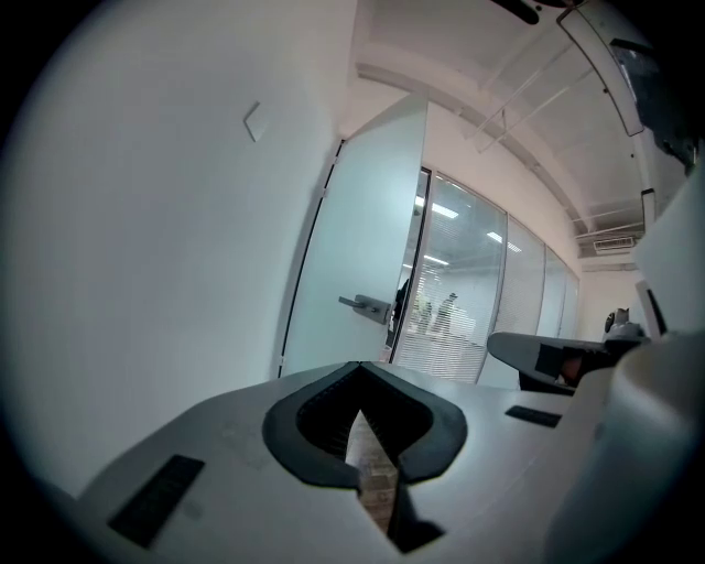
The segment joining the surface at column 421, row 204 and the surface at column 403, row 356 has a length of 1.36 m.
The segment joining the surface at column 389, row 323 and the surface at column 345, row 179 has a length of 0.97 m.
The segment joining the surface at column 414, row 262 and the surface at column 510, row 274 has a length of 1.28 m.
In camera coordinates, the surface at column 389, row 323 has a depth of 0.54 m.
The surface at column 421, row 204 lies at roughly 1.36 m from the camera.
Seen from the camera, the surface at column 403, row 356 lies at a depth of 1.34 m.
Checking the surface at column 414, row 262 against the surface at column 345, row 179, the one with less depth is the surface at column 345, row 179.
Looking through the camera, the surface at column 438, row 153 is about 1.34 m away.
